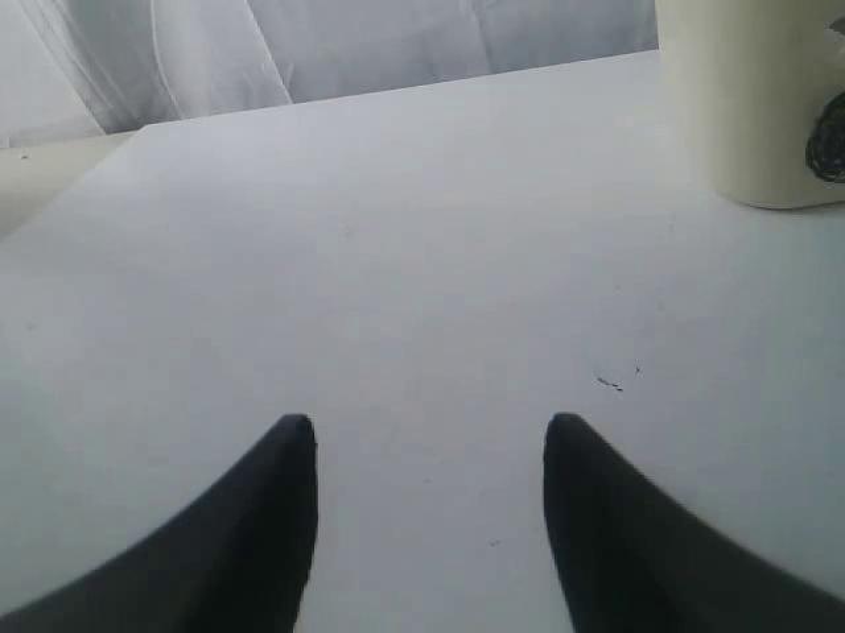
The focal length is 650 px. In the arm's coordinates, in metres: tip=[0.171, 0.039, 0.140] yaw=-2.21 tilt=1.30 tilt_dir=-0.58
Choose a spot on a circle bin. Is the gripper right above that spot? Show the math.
Circle bin: pixel (753, 104)
Spot straight below the gripper: below the image
Offset right in the image ~ 0.169 m
Offset up in the image ~ 0.272 m
Image right, in the arm's axes = (cos(yaw), sin(yaw)) = (cos(-2.21), sin(-2.21)) = (-0.597, -0.803)
Image up, in the arm's axes = (-sin(yaw), cos(yaw)) = (0.803, -0.597)
Move = offset right * image right + offset up * image up = 0.169 * (-0.597, -0.803) + 0.272 * (0.803, -0.597) = (0.118, -0.298) m
Goal = tip + move = (0.171, 0.039) + (0.118, -0.298) = (0.289, -0.259) m
Length of the move = sqrt(0.118**2 + (-0.298)**2) = 0.321 m
Lined up (within 0.02 m)? 0.321 >= 0.02, so no
